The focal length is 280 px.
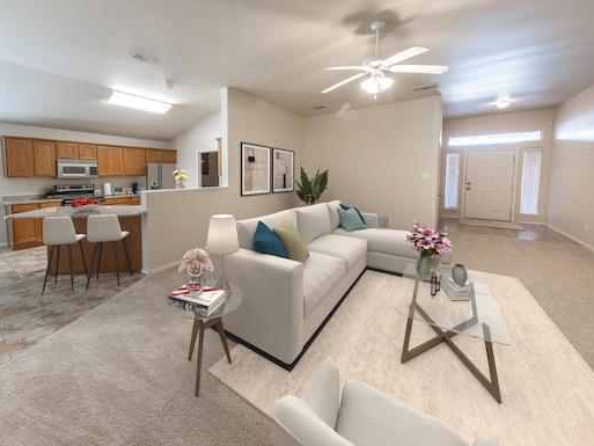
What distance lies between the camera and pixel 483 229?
280 inches

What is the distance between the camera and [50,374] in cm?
176

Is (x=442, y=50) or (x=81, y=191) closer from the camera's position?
(x=442, y=50)

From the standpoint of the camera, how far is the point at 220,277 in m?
2.21

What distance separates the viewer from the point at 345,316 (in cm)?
271

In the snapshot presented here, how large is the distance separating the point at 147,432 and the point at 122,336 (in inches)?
42.9

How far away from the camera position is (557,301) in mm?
3122

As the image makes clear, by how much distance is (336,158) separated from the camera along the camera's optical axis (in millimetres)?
6382

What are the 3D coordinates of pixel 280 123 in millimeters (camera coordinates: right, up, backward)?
(-368, 2055, -5787)

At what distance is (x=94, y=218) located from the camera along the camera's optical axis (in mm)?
3134

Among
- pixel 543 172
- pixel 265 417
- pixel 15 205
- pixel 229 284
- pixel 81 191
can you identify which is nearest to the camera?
pixel 265 417

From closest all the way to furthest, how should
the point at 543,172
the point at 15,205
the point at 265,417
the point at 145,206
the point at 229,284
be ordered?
the point at 265,417 → the point at 229,284 → the point at 145,206 → the point at 15,205 → the point at 543,172

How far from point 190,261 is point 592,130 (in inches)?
271

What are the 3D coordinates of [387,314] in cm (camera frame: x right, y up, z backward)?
(85, -88, -277)

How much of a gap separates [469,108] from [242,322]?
6.96 metres

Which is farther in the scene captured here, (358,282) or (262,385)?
(358,282)

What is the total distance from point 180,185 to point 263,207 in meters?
1.62

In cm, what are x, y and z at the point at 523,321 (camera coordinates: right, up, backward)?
(201, -88, -270)

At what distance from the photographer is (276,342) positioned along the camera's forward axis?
1.98m

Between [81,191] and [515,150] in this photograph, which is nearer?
[81,191]

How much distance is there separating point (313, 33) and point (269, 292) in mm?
2609

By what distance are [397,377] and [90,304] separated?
9.84 ft

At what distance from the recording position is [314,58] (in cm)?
349
